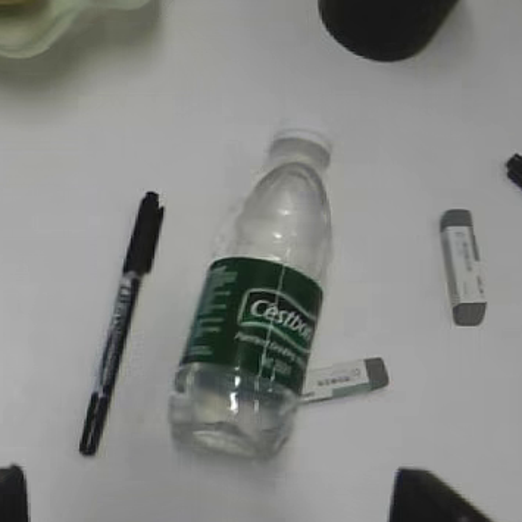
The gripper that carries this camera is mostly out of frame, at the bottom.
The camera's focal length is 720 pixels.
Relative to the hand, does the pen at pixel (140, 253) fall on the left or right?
Left.

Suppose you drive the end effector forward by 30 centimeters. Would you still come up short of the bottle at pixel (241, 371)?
No.

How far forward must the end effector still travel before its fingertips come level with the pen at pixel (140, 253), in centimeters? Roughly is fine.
Roughly 26 centimeters.

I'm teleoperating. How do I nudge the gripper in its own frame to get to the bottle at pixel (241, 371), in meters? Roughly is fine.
Right: 0.02 meters, down: 0.06 meters, forward: 0.18 meters.

